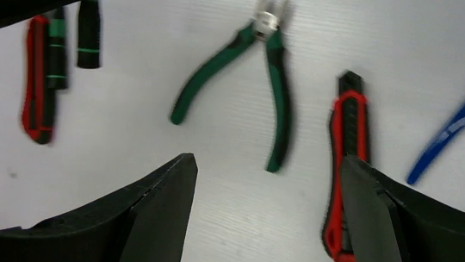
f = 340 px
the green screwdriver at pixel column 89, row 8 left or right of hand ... left
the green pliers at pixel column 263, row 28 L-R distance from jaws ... 0.3 cm to the left
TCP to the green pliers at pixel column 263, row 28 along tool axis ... 16.4 cm
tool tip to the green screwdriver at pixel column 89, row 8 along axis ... 13.1 cm
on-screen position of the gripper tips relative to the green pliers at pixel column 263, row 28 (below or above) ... below
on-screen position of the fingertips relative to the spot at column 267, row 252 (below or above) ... above
